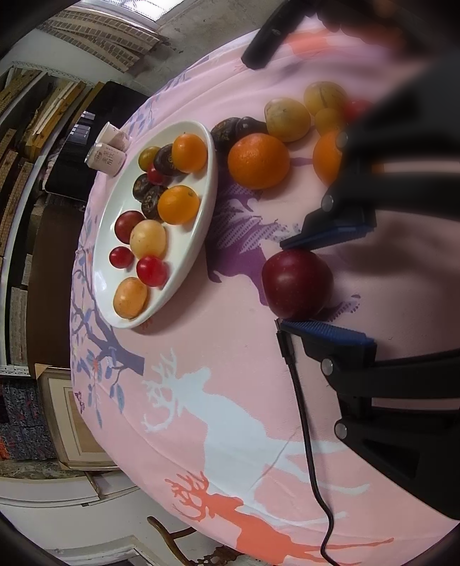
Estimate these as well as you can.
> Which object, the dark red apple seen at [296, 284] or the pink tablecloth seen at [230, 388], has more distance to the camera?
the pink tablecloth
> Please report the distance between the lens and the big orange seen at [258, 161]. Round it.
about 13 centimetres
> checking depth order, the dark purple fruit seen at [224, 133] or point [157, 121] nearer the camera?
the dark purple fruit seen at [224, 133]
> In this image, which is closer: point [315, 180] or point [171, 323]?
point [315, 180]
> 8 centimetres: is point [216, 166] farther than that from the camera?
yes
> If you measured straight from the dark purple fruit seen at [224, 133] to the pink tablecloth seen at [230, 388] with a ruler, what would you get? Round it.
about 22 centimetres
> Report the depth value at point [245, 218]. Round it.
about 17 centimetres
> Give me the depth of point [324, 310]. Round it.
about 12 centimetres
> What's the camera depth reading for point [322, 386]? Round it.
about 11 centimetres
